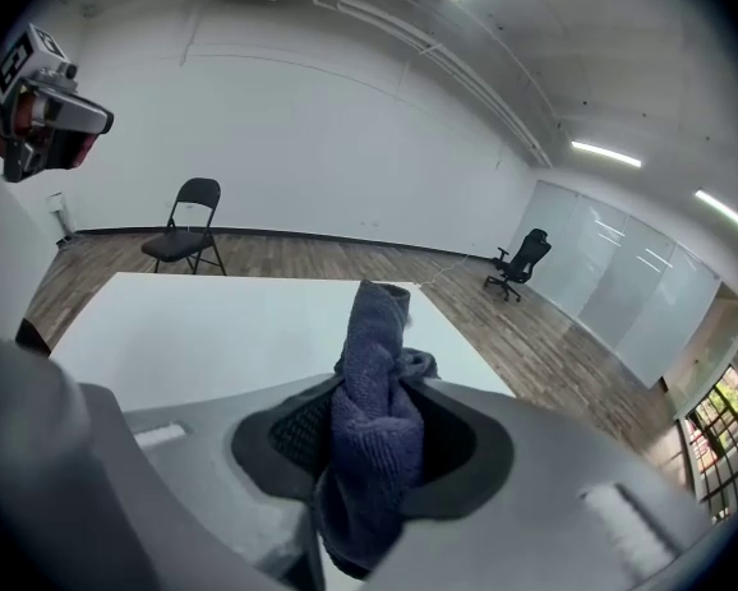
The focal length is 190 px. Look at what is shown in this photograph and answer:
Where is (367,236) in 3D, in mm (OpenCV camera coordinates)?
(-30, -871, 2774)

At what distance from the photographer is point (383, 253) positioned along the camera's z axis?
2710 mm

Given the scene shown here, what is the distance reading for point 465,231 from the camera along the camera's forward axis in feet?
10.690

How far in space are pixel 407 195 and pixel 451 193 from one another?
31.54 inches

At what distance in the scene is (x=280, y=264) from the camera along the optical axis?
180.3 cm

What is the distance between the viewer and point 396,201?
2576 mm

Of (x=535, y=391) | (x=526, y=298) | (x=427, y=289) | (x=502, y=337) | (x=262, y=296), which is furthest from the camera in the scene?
(x=526, y=298)

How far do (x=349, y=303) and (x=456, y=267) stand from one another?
3072 mm

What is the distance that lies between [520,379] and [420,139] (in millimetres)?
2971

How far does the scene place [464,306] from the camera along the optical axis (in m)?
1.958

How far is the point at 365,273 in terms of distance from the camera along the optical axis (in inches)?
81.66

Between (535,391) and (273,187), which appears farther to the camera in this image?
(273,187)

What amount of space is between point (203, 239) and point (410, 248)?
280.6 cm

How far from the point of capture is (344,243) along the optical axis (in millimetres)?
2676

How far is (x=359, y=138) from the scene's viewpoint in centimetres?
193.9

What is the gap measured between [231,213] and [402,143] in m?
2.393

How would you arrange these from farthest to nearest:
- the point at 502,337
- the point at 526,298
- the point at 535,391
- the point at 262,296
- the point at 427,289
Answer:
the point at 526,298
the point at 427,289
the point at 502,337
the point at 535,391
the point at 262,296

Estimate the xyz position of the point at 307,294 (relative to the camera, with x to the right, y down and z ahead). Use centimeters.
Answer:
(-10.1, -0.2, 30.6)

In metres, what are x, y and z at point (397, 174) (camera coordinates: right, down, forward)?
(0.391, -1.660, 2.339)

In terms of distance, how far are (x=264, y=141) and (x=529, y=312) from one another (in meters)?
4.038

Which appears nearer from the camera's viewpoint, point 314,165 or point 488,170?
point 314,165

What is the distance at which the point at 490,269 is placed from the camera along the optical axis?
3.436 meters

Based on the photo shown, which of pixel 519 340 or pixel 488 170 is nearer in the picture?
pixel 519 340
